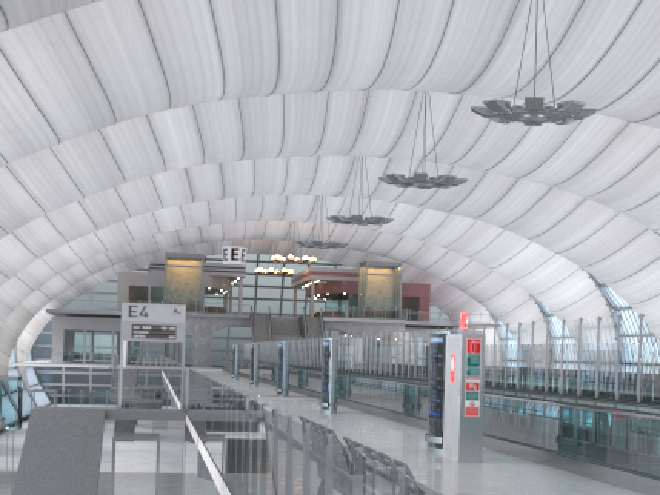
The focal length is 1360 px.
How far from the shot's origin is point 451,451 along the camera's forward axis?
19.5 meters

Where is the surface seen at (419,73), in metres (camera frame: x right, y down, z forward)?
(3.33, -6.43, 51.02)

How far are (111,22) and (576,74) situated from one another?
17.0 meters

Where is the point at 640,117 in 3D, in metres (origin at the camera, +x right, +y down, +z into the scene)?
(12.42, -5.20, 54.29)

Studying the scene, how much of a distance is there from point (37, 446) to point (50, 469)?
120 cm

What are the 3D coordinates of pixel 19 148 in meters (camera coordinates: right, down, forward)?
(-10.87, -3.43, 49.39)

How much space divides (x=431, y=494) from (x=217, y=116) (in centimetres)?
6102

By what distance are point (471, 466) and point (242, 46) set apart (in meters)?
31.0

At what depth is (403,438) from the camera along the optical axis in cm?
2413

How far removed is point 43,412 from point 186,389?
333 cm

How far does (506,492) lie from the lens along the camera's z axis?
14.7m

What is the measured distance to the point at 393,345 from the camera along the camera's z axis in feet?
133

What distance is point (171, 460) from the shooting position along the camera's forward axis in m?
53.1

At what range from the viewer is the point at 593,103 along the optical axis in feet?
175

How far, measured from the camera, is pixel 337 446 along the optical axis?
624 cm

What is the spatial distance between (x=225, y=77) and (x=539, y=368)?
87.6 ft

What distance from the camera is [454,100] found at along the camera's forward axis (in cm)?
6480

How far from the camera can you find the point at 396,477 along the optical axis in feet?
15.5
